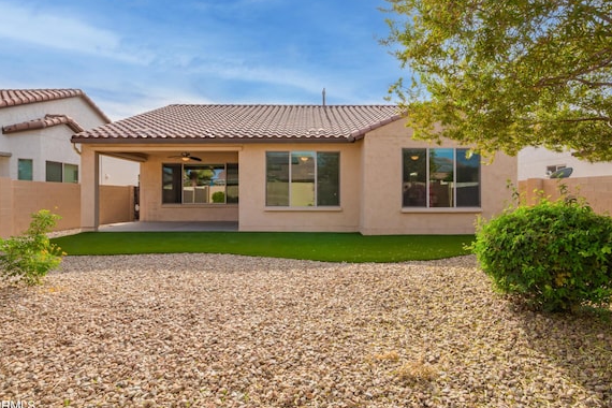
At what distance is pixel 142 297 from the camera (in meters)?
5.32

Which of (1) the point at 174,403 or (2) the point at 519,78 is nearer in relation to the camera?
(1) the point at 174,403

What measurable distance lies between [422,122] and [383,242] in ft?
16.5

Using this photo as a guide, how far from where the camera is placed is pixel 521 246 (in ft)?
13.9

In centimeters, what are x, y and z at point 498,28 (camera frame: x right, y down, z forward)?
(196, -179, 396)

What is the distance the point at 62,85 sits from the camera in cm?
2036

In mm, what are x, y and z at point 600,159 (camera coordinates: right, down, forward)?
(5989, -908, 7962)

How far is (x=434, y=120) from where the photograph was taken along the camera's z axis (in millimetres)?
6272

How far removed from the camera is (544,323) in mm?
4119

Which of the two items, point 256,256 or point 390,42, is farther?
point 256,256

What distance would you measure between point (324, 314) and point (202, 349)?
61.7 inches

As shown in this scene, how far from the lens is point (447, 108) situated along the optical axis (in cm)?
595

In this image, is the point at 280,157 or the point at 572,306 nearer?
the point at 572,306

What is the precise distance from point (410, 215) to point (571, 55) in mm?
8141

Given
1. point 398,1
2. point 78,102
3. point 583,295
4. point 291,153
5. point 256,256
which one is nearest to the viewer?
point 583,295

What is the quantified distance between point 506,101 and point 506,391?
3.45 meters

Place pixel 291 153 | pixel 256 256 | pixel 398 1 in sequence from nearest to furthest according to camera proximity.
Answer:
pixel 398 1 < pixel 256 256 < pixel 291 153

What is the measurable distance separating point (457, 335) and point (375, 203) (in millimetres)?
8459

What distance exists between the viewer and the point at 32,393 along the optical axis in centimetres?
293

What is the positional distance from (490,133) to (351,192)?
7.46 m

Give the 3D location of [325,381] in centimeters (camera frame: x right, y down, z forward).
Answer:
(15, 139, 308)

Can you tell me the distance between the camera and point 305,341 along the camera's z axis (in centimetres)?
384

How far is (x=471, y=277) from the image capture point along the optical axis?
6212 millimetres
